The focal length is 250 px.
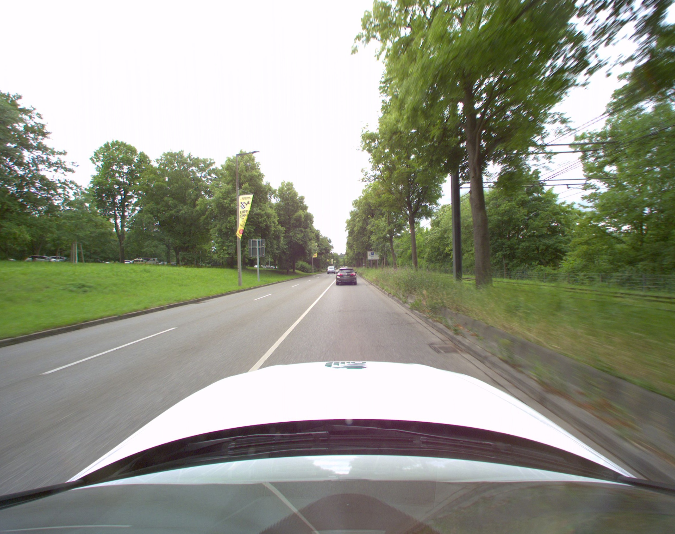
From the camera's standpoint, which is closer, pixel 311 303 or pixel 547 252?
pixel 311 303

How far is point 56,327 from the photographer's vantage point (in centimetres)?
699

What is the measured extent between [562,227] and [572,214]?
383 cm

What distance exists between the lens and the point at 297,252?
1915 inches

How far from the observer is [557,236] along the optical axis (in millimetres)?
27689

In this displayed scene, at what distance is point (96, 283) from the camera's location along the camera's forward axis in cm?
1280

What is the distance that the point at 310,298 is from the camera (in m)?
12.5

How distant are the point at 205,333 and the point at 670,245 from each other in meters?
25.5

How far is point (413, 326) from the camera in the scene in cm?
648

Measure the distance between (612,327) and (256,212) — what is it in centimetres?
3463

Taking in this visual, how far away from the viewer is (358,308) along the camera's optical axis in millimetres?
9368

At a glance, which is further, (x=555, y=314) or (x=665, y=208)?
(x=665, y=208)

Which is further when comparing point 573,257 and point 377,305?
point 573,257

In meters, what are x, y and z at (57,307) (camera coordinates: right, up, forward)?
(-10.13, -1.48, 9.00)

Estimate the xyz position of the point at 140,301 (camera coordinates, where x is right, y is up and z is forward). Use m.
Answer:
(-8.71, -1.52, 10.89)

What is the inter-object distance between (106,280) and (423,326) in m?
16.3

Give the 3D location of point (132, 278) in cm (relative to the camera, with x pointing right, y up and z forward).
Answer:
(-1270, -78, 1533)

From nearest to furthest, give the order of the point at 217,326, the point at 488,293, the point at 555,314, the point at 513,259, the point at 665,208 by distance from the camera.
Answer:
the point at 555,314 < the point at 488,293 < the point at 217,326 < the point at 665,208 < the point at 513,259

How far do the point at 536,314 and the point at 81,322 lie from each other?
37.7 ft

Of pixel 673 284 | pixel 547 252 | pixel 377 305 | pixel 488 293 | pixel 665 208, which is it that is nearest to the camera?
pixel 488 293

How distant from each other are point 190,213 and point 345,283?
33783mm

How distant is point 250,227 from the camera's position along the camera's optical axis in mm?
33098

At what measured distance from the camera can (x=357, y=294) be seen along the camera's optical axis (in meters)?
14.2
